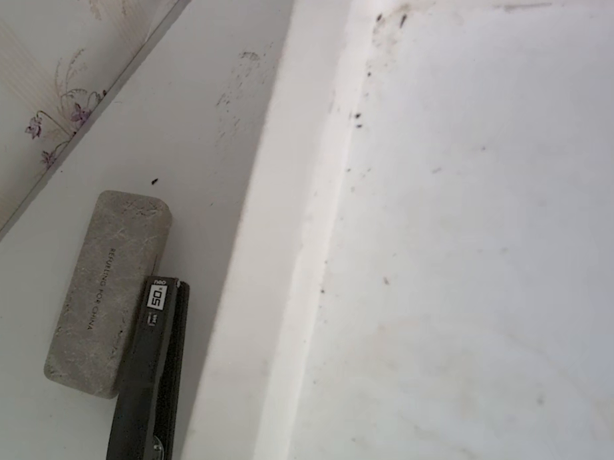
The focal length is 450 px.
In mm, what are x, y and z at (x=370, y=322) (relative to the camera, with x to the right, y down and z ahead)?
(15, 23, 123)

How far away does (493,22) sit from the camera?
15.0cm

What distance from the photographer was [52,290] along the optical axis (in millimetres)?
376

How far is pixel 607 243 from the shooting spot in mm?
128

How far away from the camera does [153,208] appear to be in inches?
14.34

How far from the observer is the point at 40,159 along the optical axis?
0.42 m

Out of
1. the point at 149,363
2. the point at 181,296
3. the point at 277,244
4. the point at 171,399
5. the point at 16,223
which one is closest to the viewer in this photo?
the point at 277,244

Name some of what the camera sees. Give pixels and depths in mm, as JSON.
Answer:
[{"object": "grey oblong case", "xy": [110, 295], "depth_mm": 340}, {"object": "black stapler", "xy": [148, 377], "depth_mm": 305}, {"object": "white plastic box", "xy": [536, 281], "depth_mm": 125}]

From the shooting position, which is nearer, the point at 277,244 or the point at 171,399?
the point at 277,244

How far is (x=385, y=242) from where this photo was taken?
12.9 centimetres

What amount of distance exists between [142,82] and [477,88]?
15.17 inches

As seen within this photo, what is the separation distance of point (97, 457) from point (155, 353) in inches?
4.29

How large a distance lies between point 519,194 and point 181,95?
0.37m

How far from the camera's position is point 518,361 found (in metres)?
0.12

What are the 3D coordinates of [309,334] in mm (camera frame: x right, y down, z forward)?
(0, 26, 120)

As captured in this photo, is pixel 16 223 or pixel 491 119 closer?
pixel 491 119

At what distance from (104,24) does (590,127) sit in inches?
17.07

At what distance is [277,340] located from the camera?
0.302 ft
